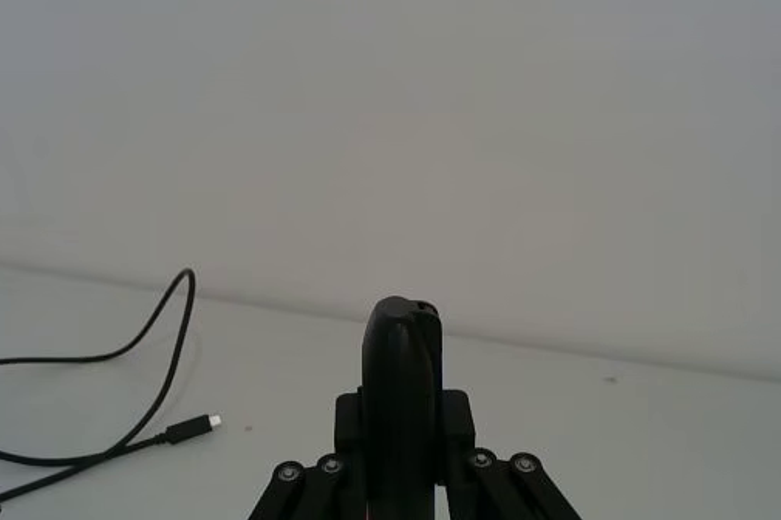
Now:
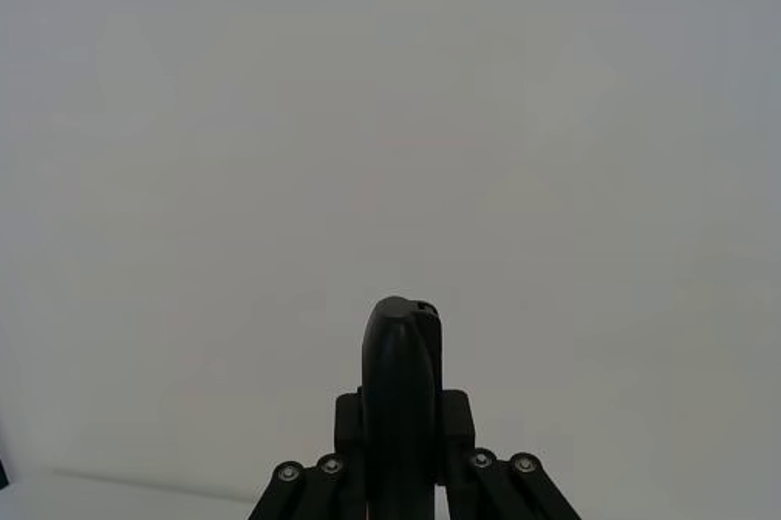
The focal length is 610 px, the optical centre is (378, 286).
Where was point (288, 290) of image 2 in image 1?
[174, 39]
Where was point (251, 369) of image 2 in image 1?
[126, 127]
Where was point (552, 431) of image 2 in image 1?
[421, 214]
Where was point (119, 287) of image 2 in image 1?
out of view
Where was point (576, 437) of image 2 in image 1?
[441, 221]
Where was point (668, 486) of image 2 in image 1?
[515, 274]
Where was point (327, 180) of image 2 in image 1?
out of view
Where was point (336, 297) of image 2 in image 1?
[225, 53]
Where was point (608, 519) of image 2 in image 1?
[459, 303]
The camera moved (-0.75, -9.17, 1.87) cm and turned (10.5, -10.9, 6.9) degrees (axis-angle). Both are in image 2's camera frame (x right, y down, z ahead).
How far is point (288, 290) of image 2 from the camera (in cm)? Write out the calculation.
Match in image 1: (174, 39)
Lens distortion: small
Without the rotation = (174, 39) rotated by (-10.5, 10.9, -6.9) degrees = (285, 186)
Shift in y = 186 - 290 = -104 px
Pixels from centre = 186 - 286 = -100 px
Depth = (focal length · move down - pixels from centre · move ahead) / shift = (610 · (-9.17) - (-100) · 1.87) / (-104) = (-5593.7 - (-187)) / (-104) = -5406.7 / (-104) = 52.0 cm
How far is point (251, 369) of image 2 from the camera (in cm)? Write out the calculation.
Match in image 1: (126, 127)
Lens distortion: small
Without the rotation = (126, 127) rotated by (-10.5, 10.9, -6.9) degrees = (249, 270)
Shift in y = 270 - 369 = -99 px
Pixels from centre = 270 - 286 = -16 px
Depth = (focal length · move down - pixels from centre · move ahead) / shift = (610 · (-9.17) - (-16) · 1.87) / (-99) = (-5593.7 - (-29.92)) / (-99) = -5563.78 / (-99) = 56.2 cm
